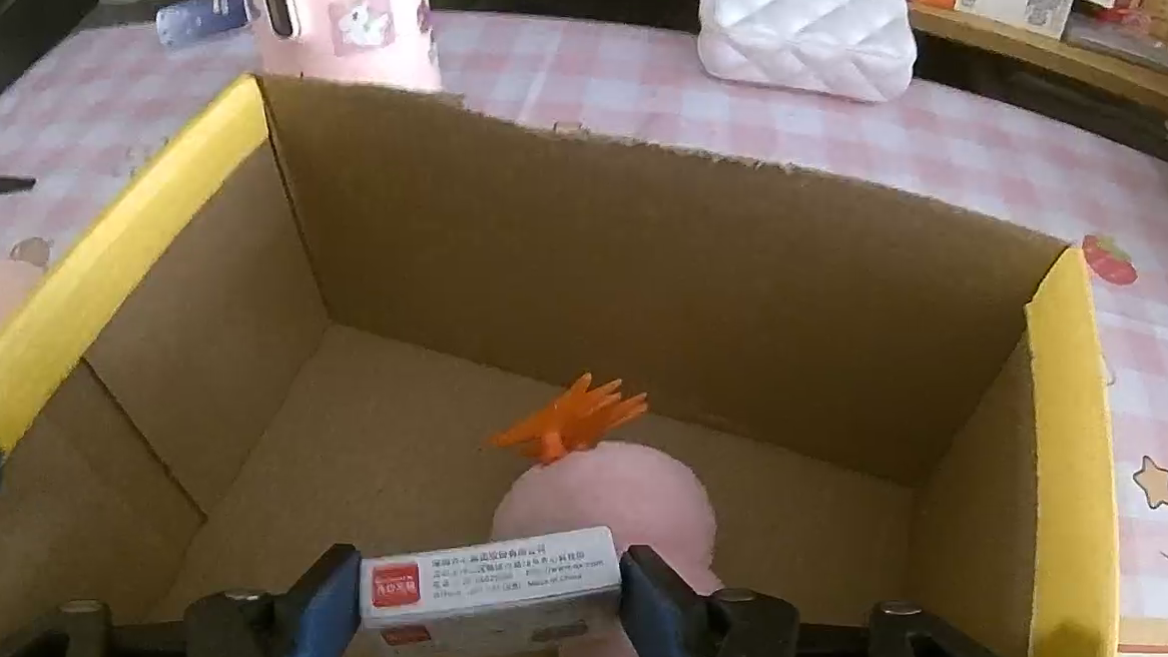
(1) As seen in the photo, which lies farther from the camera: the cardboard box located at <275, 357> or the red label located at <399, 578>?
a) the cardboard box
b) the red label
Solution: a
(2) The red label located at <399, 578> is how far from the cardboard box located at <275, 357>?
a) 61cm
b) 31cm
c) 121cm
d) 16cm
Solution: d
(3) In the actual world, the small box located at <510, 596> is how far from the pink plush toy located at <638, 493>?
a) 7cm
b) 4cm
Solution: a
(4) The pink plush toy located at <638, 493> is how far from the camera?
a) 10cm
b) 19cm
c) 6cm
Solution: b
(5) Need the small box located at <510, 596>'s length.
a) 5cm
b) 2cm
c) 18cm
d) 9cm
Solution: a
